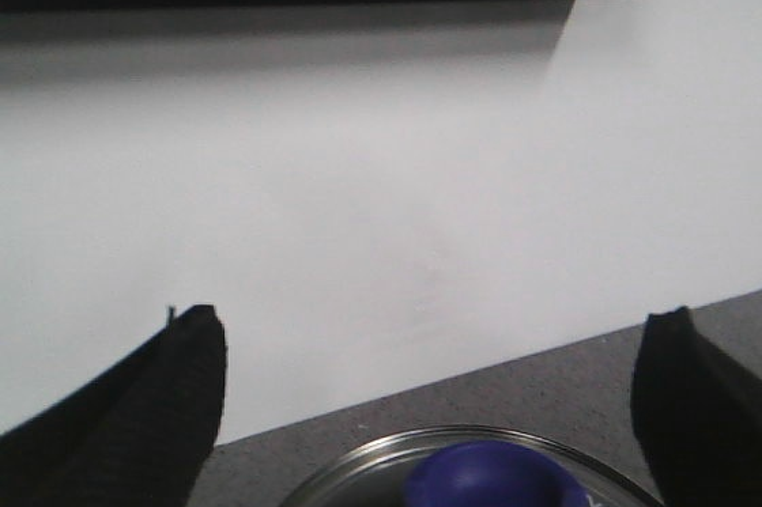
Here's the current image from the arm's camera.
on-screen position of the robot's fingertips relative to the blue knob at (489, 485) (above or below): Above
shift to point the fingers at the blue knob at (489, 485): Right: 1.7 centimeters, then down: 9.1 centimeters
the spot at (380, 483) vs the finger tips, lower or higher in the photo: Lower
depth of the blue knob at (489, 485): 20.6 centimeters
